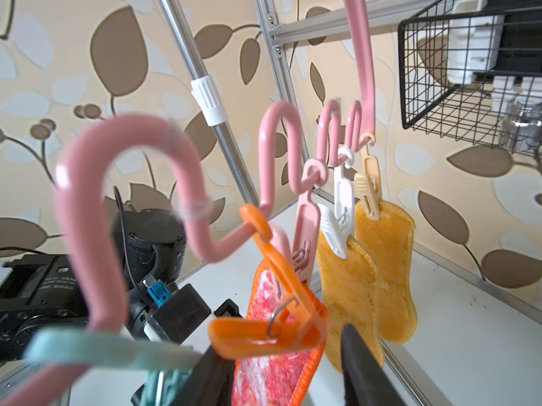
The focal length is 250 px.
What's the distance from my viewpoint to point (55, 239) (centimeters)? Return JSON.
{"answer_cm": 56.7}
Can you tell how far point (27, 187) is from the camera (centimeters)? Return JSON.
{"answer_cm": 51.1}
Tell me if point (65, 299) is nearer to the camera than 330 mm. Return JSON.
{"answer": true}
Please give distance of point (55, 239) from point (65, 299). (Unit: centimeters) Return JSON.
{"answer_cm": 43.8}
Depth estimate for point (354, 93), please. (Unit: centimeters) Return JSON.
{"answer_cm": 48.4}
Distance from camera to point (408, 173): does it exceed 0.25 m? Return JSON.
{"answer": true}
